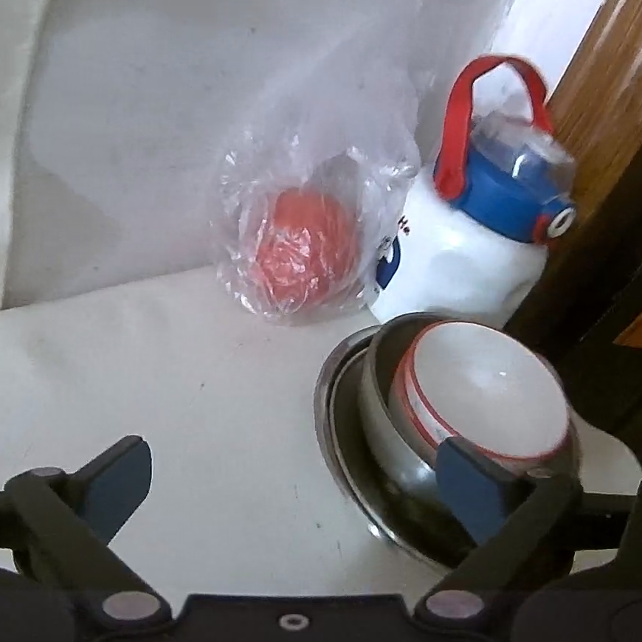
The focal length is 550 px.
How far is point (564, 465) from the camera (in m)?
0.235
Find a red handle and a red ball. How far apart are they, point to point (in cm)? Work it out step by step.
Red handle: pixel (457, 123), depth: about 29.4 cm
Red ball: pixel (306, 256), depth: about 31.2 cm
Offset across the image: about 11.6 cm
Depth offset = 31.2 - 29.4 = 1.8 cm
Total distance = sqrt(offset across the image^2 + depth offset^2) = sqrt(11.6^2 + 1.8^2) = 11.7 cm
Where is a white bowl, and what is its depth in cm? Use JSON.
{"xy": [478, 383], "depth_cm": 25.7}
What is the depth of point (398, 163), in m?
0.214
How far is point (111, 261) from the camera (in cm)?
30.2
